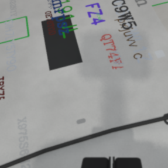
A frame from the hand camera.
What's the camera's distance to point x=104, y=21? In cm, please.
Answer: about 27.0 centimeters
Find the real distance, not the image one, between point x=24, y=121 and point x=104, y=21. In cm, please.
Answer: about 12.9 centimeters
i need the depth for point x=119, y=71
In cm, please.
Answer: about 22.8 centimeters
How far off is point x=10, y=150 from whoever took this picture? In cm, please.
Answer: about 19.9 centimeters
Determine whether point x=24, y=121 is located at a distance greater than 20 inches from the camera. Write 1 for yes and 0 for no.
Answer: 0
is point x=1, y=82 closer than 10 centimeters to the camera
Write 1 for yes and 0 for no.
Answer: 0
